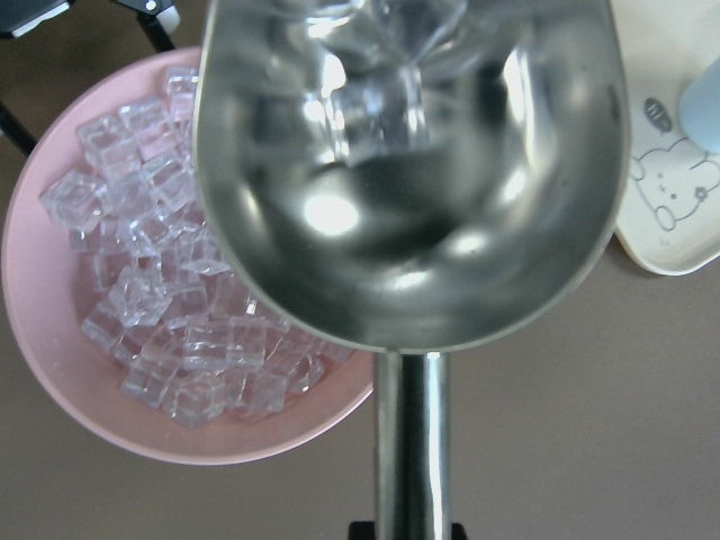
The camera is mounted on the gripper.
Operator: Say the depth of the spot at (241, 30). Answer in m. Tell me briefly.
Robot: Looking through the camera, the spot at (241, 30) is about 0.122 m away.
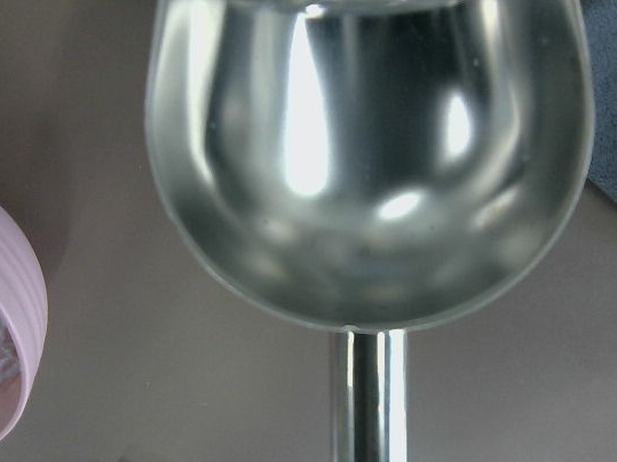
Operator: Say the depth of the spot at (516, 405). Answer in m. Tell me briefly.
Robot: Looking through the camera, the spot at (516, 405) is about 0.407 m away.
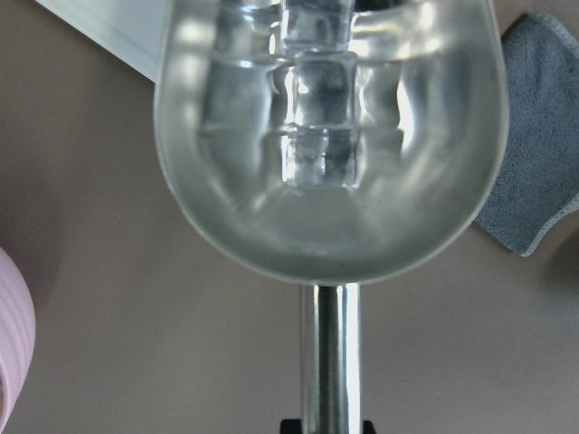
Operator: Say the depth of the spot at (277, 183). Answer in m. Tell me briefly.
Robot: Looking through the camera, the spot at (277, 183) is about 0.119 m away.
